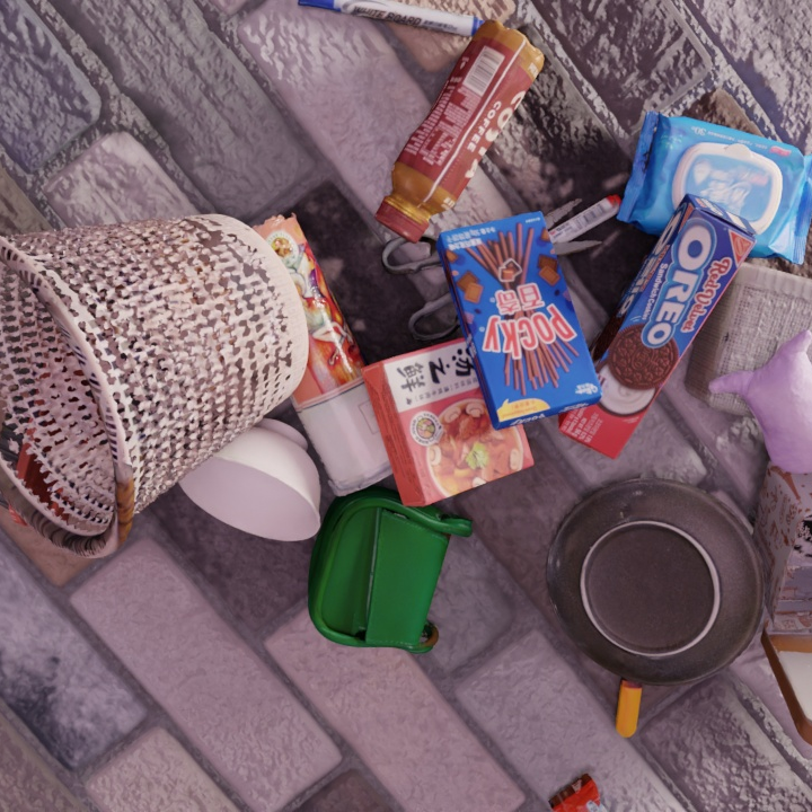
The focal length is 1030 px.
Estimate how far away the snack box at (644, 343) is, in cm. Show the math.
Opposite edges: (726, 212), (580, 443)
Real size ≈ 21.3 cm
Size in pixels = sqrt((726 - 580)^2 + (443 - 212)^2) = 273 px
Distance = focal length * real size / size in pixels = 1030 * 21.3 / 273 = 80.4 cm
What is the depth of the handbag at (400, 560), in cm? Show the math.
Opposite edges: (393, 491), (343, 645)
Real size ≈ 13.3 cm
Size in pixels = sqrt((393 - 343)^2 + (645 - 491)^2) = 162 px
Distance = focal length * real size / size in pixels = 1030 * 13.3 / 162 = 84.6 cm
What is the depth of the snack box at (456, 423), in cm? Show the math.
Opposite edges: (424, 347), (472, 489)
Real size ≈ 11.6 cm
Size in pixels = sqrt((472 - 424)^2 + (489 - 347)^2) = 150 px
Distance = focal length * real size / size in pixels = 1030 * 11.6 / 150 = 79.7 cm
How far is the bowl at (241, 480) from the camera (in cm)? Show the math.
Opposite edges: (178, 483), (320, 483)
Real size ≈ 11.2 cm
Size in pixels = 320 - 178 = 142 px
Distance = focal length * real size / size in pixels = 1030 * 11.2 / 142 = 81.2 cm
